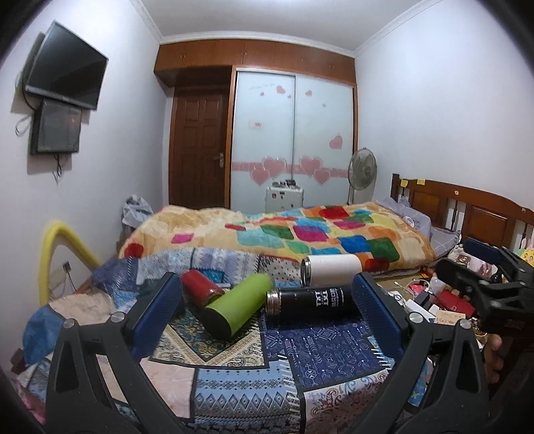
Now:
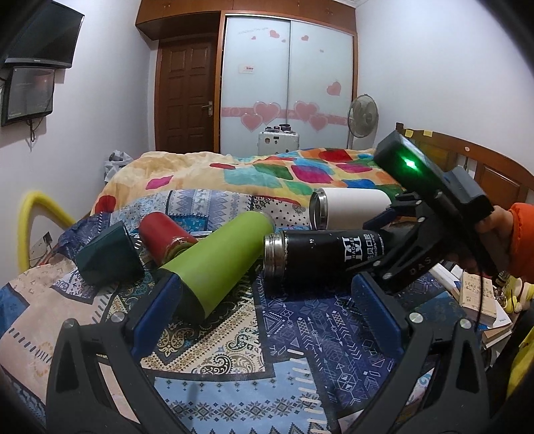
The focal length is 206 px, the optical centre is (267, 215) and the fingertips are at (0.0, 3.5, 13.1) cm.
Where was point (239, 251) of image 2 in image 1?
[251, 300]
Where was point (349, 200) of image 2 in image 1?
[328, 265]
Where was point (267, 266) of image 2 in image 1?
[269, 309]
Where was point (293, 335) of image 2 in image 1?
[282, 348]
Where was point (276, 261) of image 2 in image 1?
[274, 306]
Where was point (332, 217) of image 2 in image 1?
[314, 277]
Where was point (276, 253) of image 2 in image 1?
[274, 301]
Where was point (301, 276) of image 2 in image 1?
[290, 315]
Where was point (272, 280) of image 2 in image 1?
[272, 317]
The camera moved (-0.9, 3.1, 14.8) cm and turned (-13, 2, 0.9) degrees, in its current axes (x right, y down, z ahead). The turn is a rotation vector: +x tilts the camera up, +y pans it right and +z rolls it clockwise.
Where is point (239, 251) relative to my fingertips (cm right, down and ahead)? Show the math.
Same point in image 1: (251, 300)
Lens distortion: small
With the camera's turn undone = (251, 300) rotated by (13, -2, -0.9) degrees = (246, 250)
Parallax in x = 246 - 239 = 7 px, too small to triangulate
Depth: about 21.5 cm
Right of the camera: about -3.0 cm
Down from the camera: about 3.9 cm
Offset = (right, down, depth) - fingertips = (-3.0, 3.9, 21.5) - (0.0, 3.5, 13.1) = (-3.0, 0.4, 8.4) cm
Between the fingers? no
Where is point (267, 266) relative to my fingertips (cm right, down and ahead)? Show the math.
Same point in image 1: (269, 309)
Lens distortion: too large to triangulate
Depth: about 20.7 cm
Right of the camera: about 0.0 cm
Down from the camera: about 5.3 cm
Offset = (right, down, depth) - fingertips = (0.0, 5.3, 20.7) - (0.0, 3.5, 13.1) = (0.0, 1.8, 7.6) cm
Between the fingers? no
